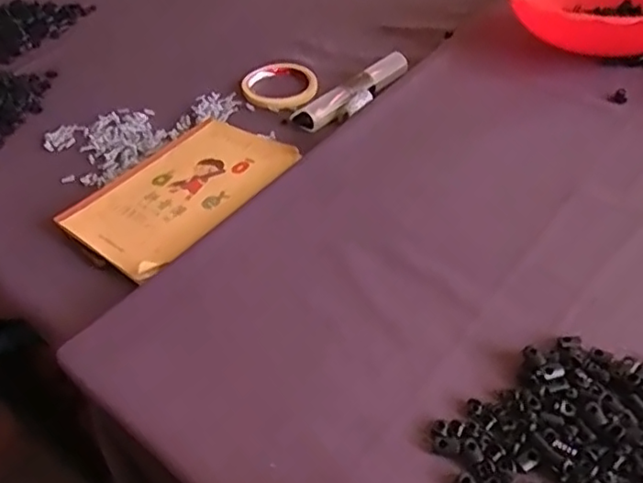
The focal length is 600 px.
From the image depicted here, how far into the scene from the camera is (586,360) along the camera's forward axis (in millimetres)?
401

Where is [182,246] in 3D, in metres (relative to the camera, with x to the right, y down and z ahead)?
(-0.126, 0.005, 0.539)

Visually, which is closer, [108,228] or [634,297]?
[634,297]

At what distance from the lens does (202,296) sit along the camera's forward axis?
477mm

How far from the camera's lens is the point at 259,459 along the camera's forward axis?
14.74 inches

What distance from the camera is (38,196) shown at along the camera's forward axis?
0.632 metres

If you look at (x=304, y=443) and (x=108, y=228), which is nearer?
(x=304, y=443)

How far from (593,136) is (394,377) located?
1.077 feet

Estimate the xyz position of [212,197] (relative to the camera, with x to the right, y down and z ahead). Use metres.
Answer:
(-0.108, -0.043, 0.586)

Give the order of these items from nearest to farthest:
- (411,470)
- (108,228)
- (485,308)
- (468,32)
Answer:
1. (411,470)
2. (485,308)
3. (108,228)
4. (468,32)

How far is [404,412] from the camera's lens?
1.276 feet

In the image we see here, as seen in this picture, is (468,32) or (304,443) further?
(468,32)

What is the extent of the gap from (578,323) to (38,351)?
650 mm

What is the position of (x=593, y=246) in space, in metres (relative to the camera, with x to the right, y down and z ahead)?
(0.213, 0.004, 0.475)

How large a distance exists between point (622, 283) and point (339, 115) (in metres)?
0.345

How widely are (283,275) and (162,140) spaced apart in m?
0.292

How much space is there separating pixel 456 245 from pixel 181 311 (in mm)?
225

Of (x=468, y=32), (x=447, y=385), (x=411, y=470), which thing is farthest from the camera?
(x=468, y=32)

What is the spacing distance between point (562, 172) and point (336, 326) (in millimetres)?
251

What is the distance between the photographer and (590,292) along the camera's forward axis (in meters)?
0.445

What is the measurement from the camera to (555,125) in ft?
1.945

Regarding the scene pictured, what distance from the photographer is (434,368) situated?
0.412 metres

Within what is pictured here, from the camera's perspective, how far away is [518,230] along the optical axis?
1.610ft
